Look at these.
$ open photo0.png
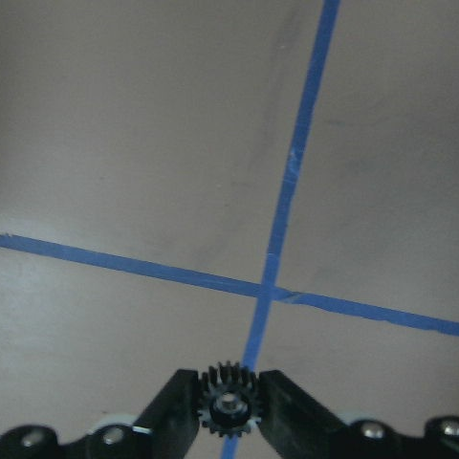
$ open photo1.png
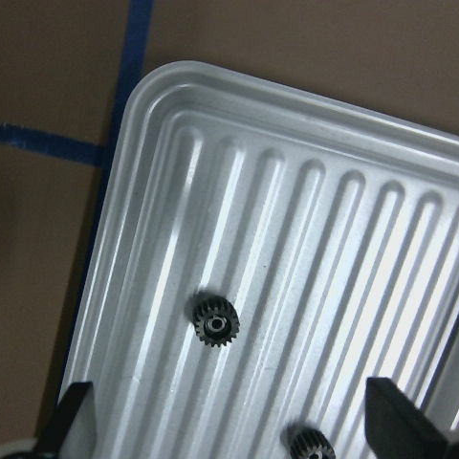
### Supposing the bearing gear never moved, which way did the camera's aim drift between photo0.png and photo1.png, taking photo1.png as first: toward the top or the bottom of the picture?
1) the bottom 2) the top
2

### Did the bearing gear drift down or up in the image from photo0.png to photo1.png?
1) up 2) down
1

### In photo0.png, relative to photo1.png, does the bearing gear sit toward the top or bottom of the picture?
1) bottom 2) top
1

